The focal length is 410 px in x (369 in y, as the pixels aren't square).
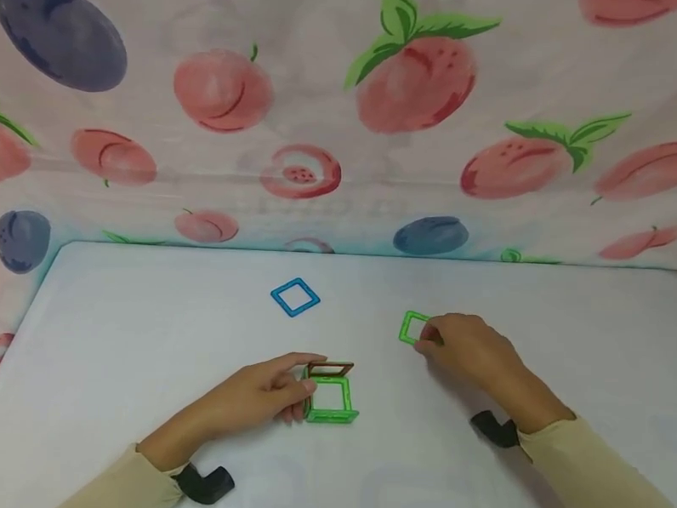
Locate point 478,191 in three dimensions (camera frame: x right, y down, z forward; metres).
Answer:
(0.164, -0.084, 0.531)

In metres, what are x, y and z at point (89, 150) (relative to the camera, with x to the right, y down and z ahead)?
(-0.285, -0.132, 0.428)

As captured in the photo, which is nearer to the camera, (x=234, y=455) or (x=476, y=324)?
(x=234, y=455)

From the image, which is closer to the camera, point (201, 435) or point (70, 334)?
point (201, 435)

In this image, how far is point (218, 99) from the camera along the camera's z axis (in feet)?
1.255

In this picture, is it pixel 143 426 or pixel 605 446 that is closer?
pixel 605 446

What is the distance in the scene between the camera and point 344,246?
25.33 inches

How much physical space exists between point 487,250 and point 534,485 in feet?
1.101

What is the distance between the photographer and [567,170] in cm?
50.7

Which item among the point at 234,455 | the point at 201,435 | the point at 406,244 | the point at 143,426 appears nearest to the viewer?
the point at 201,435

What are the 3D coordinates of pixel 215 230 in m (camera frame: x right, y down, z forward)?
(-0.182, -0.039, 0.582)

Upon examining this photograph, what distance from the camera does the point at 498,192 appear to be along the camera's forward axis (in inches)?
21.21

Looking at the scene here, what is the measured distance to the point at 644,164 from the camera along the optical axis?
1.722 ft

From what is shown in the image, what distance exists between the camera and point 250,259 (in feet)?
2.075

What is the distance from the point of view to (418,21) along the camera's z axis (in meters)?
0.343

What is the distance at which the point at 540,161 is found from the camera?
492 mm

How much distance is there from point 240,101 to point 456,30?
0.641 ft

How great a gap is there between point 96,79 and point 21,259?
331 millimetres

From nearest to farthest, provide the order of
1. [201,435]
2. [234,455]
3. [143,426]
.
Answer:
[201,435], [234,455], [143,426]

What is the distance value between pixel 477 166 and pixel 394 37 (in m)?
0.203

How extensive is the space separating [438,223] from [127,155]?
0.418 metres

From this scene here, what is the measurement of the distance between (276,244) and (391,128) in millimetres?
276

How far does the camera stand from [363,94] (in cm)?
39.8
